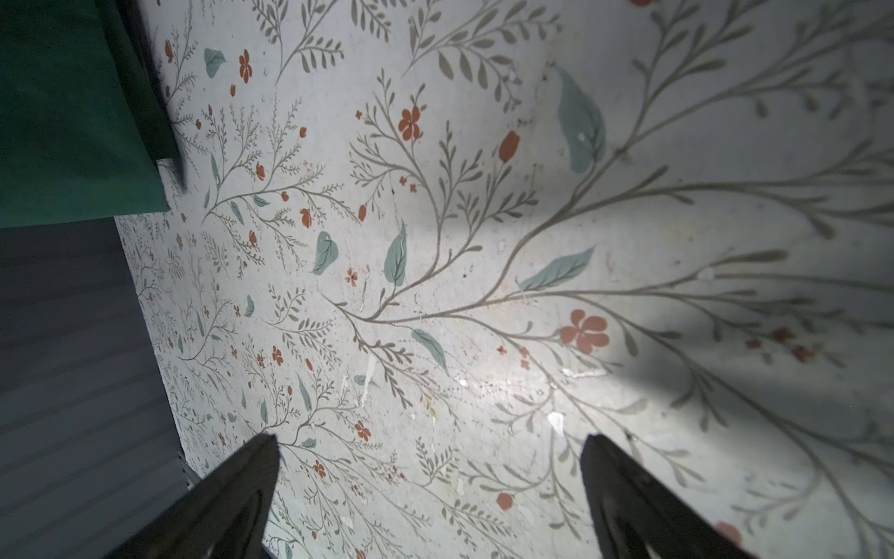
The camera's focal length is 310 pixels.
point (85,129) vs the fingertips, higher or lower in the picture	higher
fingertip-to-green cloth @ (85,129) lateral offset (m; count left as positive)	0.278
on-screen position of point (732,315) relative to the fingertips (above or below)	above
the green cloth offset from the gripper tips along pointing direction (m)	0.218
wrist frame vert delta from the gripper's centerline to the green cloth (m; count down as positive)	-0.071
